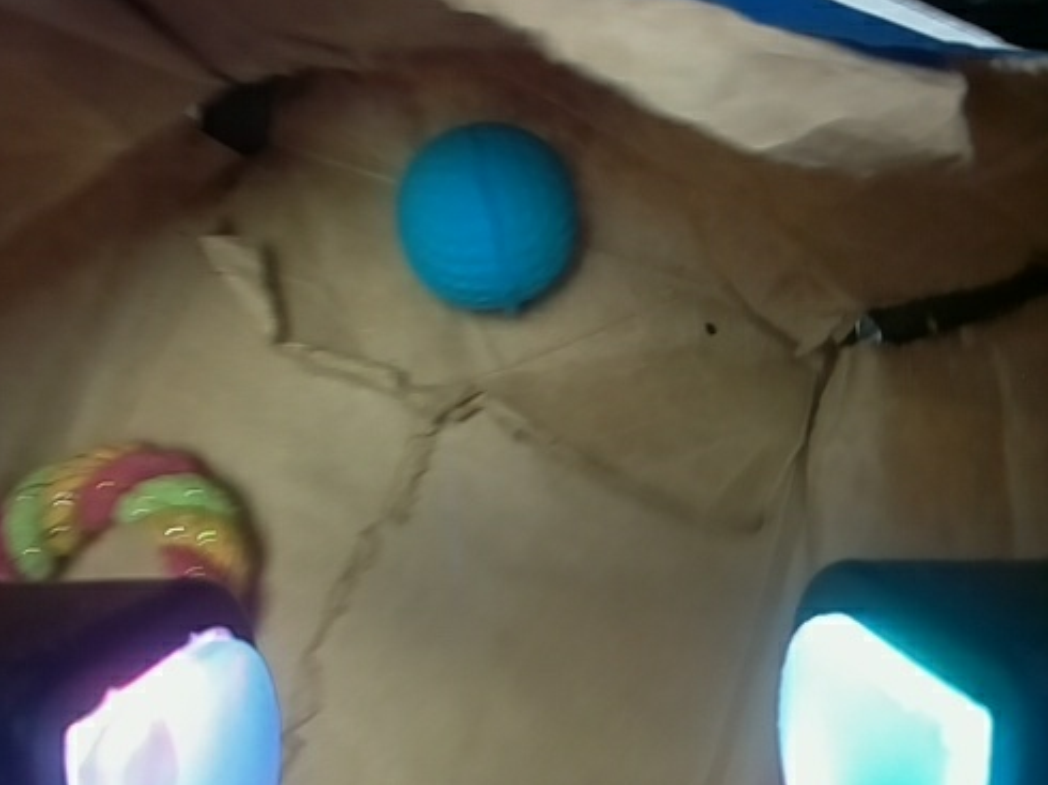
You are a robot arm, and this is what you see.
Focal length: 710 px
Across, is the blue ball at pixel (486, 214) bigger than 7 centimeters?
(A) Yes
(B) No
(B)

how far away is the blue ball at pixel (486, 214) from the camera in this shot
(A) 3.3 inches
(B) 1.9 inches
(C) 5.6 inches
(C)

